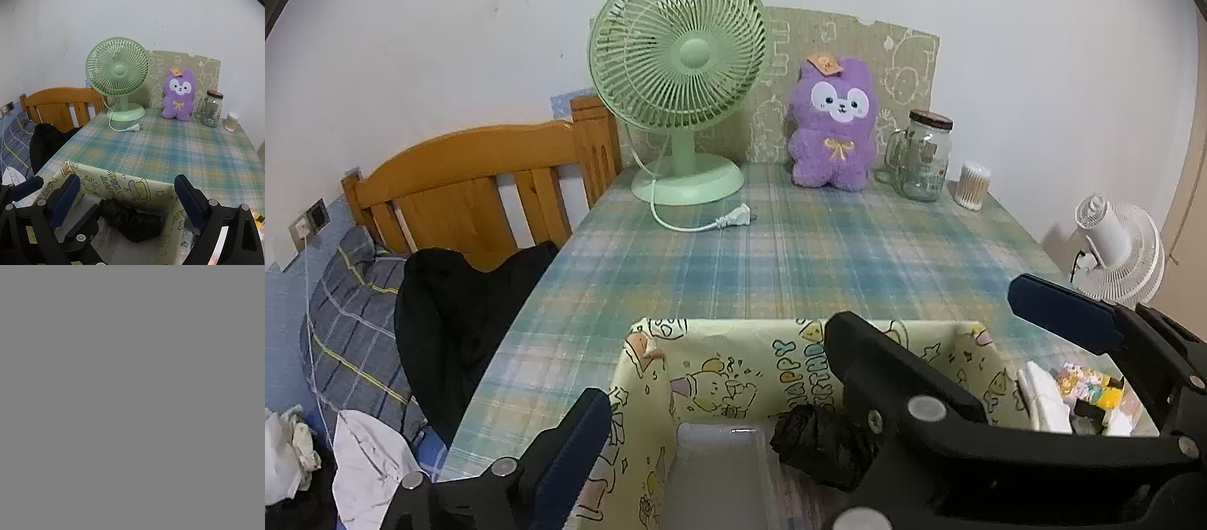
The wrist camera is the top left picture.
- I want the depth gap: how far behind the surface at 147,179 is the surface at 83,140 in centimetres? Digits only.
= 25.2
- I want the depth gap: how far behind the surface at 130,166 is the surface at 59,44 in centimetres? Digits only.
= 22.6
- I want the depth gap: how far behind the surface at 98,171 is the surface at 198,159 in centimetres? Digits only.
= 14.0
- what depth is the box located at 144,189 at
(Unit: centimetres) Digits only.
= 16.5
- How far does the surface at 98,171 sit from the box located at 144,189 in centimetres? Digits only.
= 7.3
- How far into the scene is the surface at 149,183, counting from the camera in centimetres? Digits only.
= 16.1
